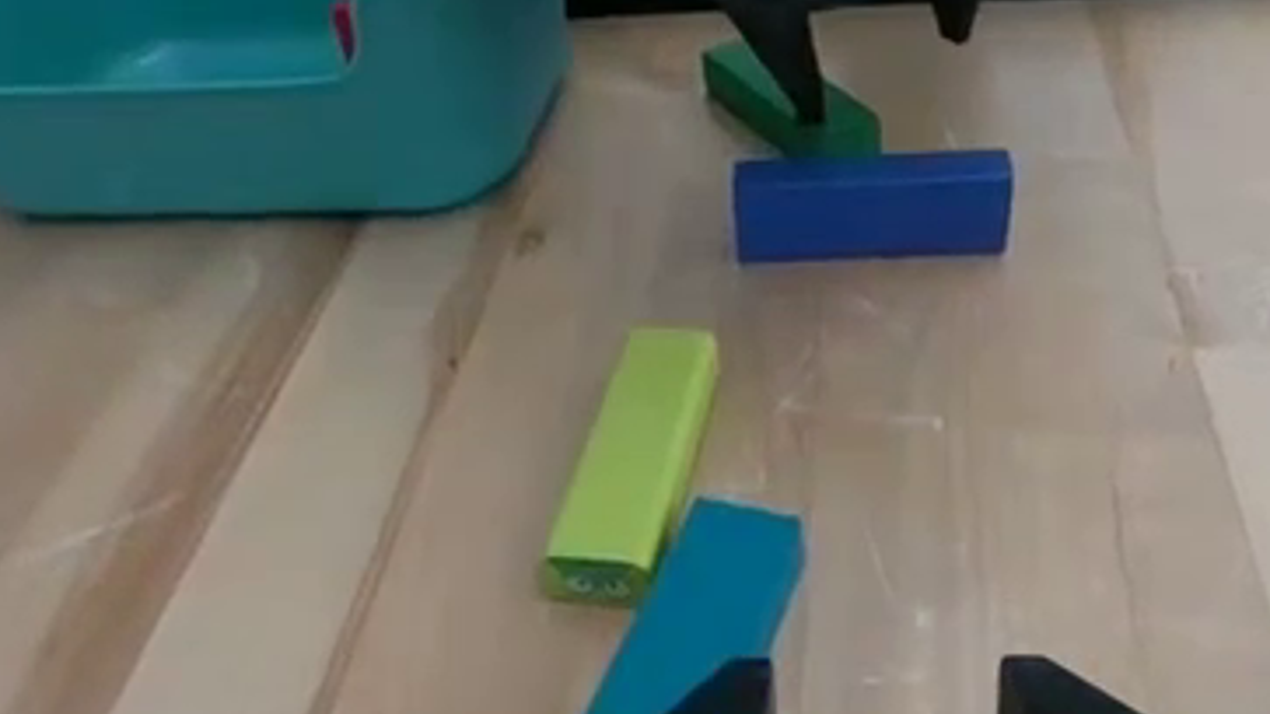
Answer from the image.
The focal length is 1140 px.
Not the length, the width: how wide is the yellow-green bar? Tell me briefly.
The yellow-green bar is roughly 0.026 m across.
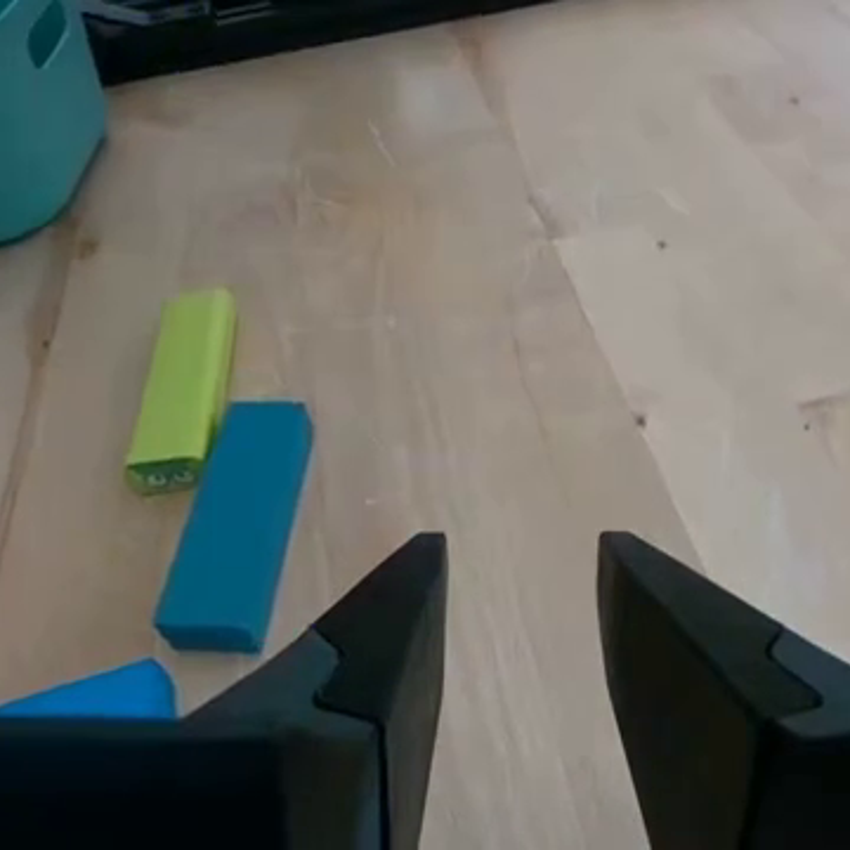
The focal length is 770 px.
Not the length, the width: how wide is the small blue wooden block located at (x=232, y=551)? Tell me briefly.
The small blue wooden block located at (x=232, y=551) is roughly 0.027 m across.
